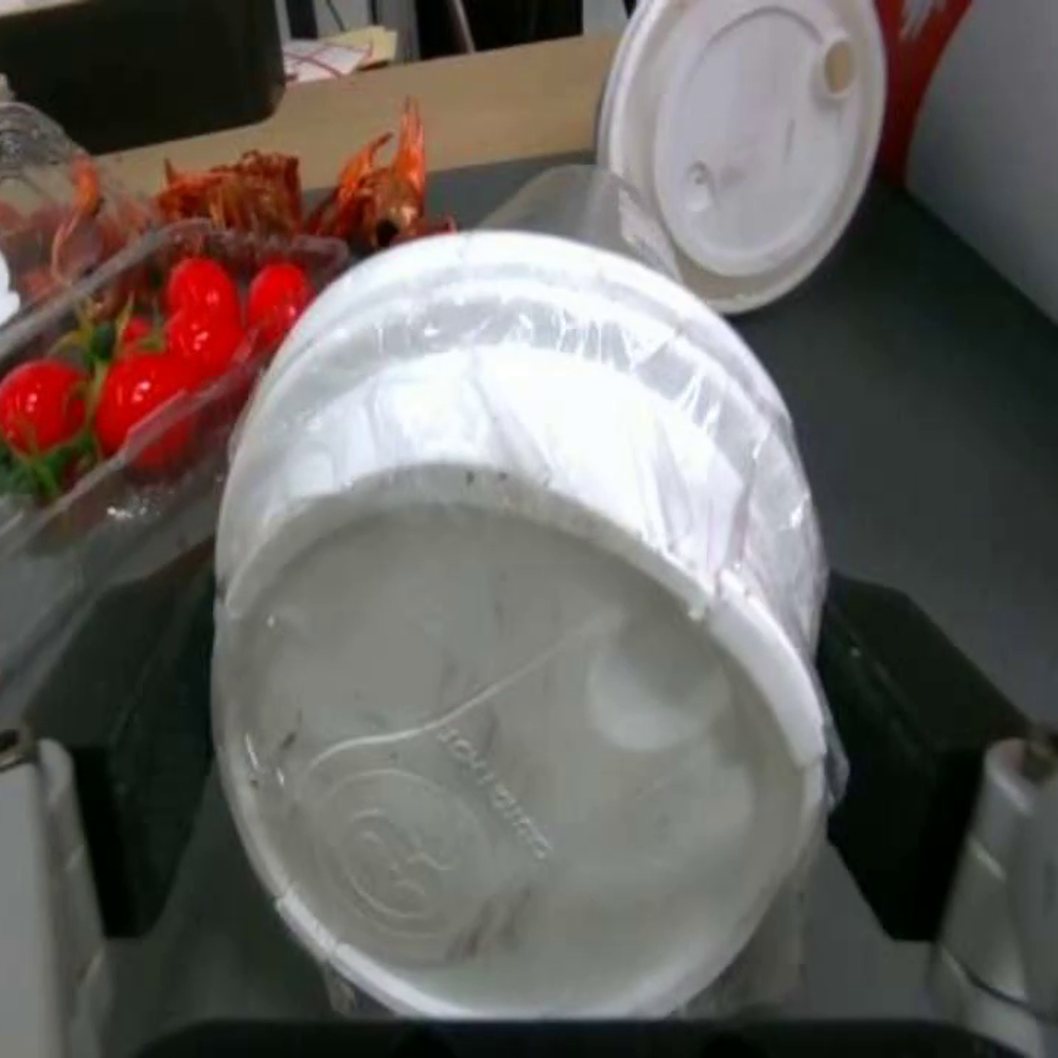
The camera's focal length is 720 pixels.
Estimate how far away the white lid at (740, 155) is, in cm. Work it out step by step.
True span ≈ 8.9 cm
Edges: (598, 155), (873, 155)
Apparent span = 873 - 598 = 275 px
Depth = focal length · true span / apparent span = 720 · 8.9 / 275 = 23.3 cm
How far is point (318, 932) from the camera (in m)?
0.107
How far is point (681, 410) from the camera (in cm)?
8.7
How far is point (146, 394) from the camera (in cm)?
22.1
